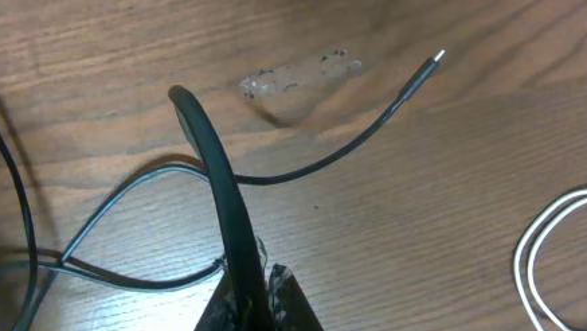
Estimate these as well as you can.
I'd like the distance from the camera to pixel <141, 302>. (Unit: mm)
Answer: About 289 mm.
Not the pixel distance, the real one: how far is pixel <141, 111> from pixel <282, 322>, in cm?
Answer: Somewhere around 23.8 cm.
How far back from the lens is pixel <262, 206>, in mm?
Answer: It's 293 mm away.
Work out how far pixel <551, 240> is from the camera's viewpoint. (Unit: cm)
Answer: I'd say 31.9 cm.
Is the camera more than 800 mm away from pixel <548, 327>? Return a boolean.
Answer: false
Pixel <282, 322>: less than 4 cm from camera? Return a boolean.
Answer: false
